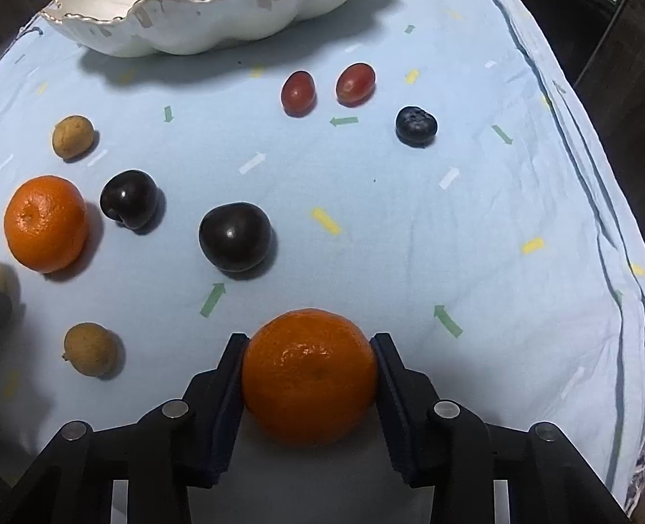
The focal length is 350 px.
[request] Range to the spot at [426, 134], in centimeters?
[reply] 16.3
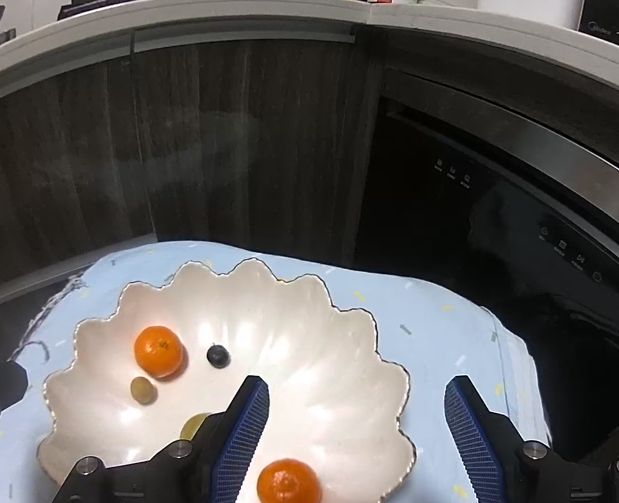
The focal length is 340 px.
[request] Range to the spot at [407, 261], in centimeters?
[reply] 59.4
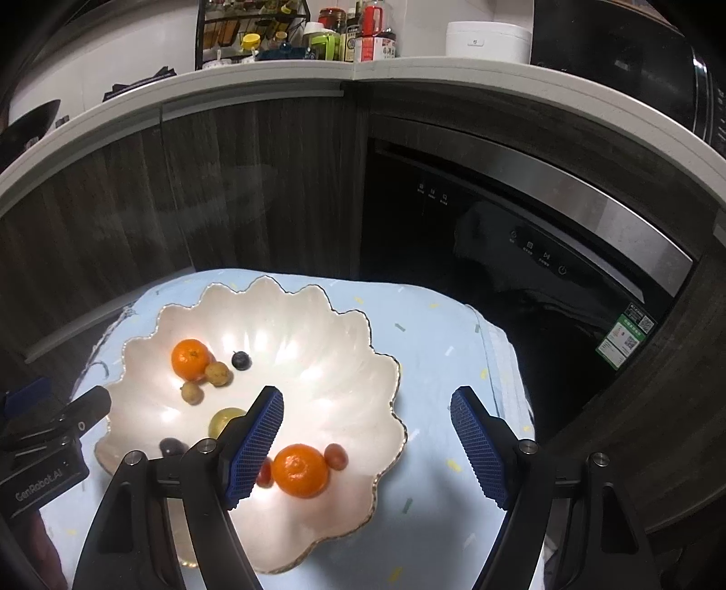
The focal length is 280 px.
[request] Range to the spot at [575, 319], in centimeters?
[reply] 28.8
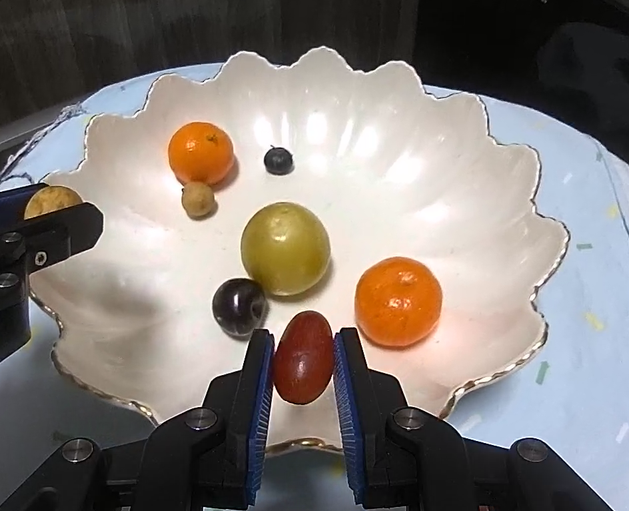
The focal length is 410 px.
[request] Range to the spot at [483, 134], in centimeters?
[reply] 23.9
